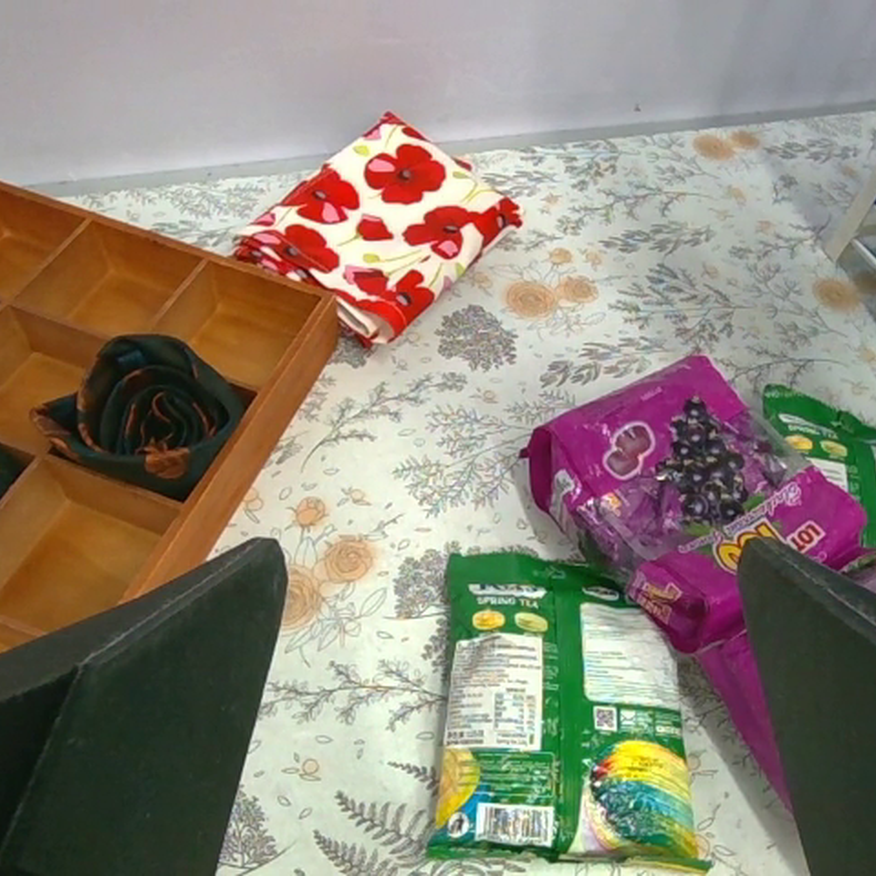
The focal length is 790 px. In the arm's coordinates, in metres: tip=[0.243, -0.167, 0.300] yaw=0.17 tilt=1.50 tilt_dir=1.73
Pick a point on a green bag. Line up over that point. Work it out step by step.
Green bag: at (564, 776)
Going straight down, the gripper lands at: (429, 827)
Offset right in the image ~ 0.061 m
Offset up in the image ~ 0.019 m
Image right, in the arm's axes = (cos(yaw), sin(yaw)) = (cos(0.17), sin(0.17)) = (0.986, 0.169)
Image up, in the arm's axes = (-sin(yaw), cos(yaw)) = (-0.169, 0.986)
Move = offset right * image right + offset up * image up = 0.061 * (0.986, 0.169) + 0.019 * (-0.169, 0.986) = (0.057, 0.029) m
New position = tip + move = (0.243, -0.167) + (0.057, 0.029) = (0.300, -0.138) m
Length of the move = sqrt(0.057**2 + 0.029**2) = 0.064 m
Lined up before the move (within 0.02 m)? 0.064 >= 0.02, so no
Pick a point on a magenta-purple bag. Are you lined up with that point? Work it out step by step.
Magenta-purple bag: at (667, 479)
Going straight down, the gripper lands at: (429, 827)
Offset right in the image ~ 0.120 m
Offset up in the image ~ 0.177 m
Image right, in the arm's axes = (cos(yaw), sin(yaw)) = (cos(0.17), sin(0.17)) = (0.986, 0.169)
Image up, in the arm's axes = (-sin(yaw), cos(yaw)) = (-0.169, 0.986)
Move = offset right * image right + offset up * image up = 0.120 * (0.986, 0.169) + 0.177 * (-0.169, 0.986) = (0.088, 0.195) m
New position = tip + move = (0.243, -0.167) + (0.088, 0.195) = (0.331, 0.028) m
Length of the move = sqrt(0.088**2 + 0.195**2) = 0.214 m
Lined up (within 0.02 m)? 0.214 >= 0.02, so no
